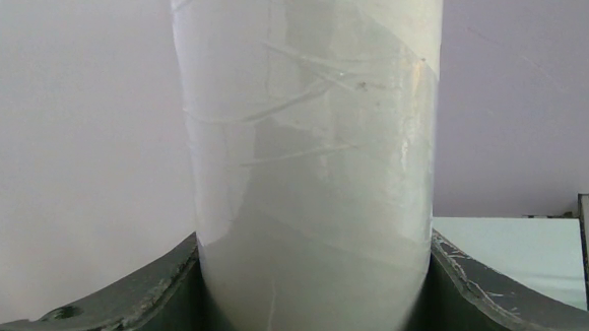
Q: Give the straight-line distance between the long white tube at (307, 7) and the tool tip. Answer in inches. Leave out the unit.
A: 3.5
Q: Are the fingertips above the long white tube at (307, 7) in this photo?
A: no
